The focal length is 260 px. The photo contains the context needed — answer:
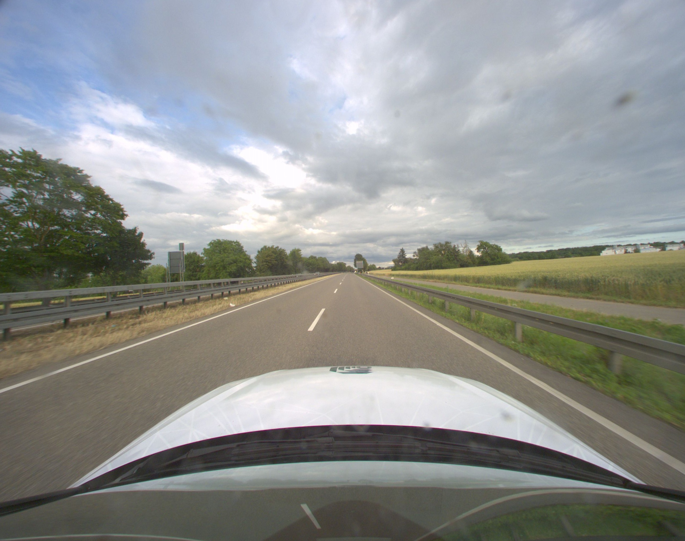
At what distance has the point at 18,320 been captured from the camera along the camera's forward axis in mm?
6213

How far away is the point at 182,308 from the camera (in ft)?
37.1

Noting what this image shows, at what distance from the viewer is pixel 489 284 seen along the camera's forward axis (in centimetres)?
2152

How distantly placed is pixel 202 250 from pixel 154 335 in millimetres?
59576

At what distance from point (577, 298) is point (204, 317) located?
16.0 m

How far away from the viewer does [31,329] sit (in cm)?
760

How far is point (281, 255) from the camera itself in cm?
7661

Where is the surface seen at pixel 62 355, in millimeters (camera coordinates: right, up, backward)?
(-5283, -1579, -4759)

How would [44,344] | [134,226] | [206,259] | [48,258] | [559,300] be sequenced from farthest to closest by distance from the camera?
1. [206,259]
2. [134,226]
3. [48,258]
4. [559,300]
5. [44,344]

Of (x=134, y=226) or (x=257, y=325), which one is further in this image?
(x=134, y=226)

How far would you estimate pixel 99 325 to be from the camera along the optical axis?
26.1 feet

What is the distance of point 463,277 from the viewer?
27.7 meters

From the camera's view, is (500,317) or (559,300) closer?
(500,317)

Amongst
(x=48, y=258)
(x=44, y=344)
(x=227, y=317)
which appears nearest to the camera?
(x=44, y=344)

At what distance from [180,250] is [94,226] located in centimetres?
1123

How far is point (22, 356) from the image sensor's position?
475cm

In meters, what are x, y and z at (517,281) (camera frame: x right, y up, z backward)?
(12.33, -0.88, -18.54)

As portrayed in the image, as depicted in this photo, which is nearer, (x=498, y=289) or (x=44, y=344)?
(x=44, y=344)

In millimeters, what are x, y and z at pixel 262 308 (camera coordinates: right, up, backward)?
(-3586, -1646, -10837)

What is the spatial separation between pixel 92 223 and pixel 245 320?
78.3ft

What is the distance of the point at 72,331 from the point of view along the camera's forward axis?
7079mm

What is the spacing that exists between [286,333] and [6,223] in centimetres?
2272

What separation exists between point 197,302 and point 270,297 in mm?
3842
